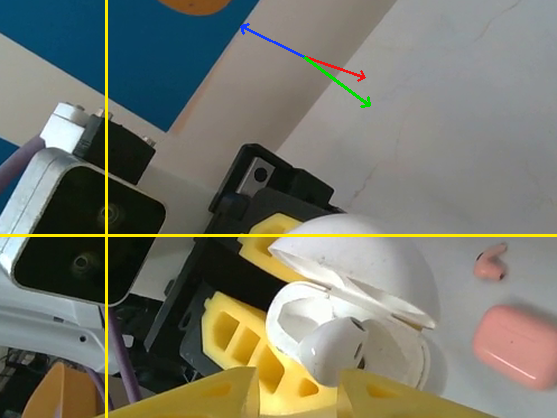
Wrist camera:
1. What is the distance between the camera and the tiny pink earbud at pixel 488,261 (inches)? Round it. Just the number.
13
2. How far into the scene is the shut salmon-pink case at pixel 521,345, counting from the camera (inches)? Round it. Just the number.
11
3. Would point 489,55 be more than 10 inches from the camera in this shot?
yes
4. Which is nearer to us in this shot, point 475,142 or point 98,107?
point 475,142
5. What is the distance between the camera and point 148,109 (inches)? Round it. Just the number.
25
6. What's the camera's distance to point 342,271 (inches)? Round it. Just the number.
4
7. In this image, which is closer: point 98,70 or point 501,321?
point 501,321
